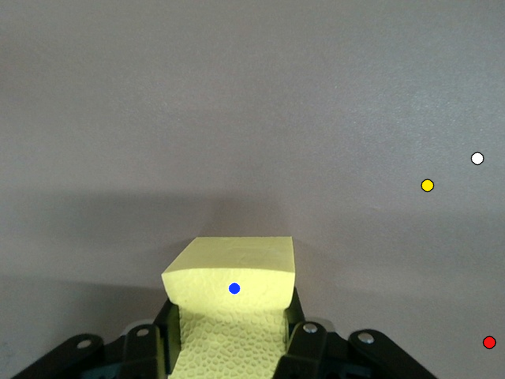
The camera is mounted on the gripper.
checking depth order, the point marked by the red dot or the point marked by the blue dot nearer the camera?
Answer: the point marked by the blue dot
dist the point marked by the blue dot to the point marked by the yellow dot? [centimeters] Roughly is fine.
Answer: roughly 13 cm
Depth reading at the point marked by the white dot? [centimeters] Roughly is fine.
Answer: roughly 18 cm
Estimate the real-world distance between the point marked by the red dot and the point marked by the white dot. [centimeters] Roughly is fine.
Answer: roughly 11 cm
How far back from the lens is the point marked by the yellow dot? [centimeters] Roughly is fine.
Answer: roughly 18 cm
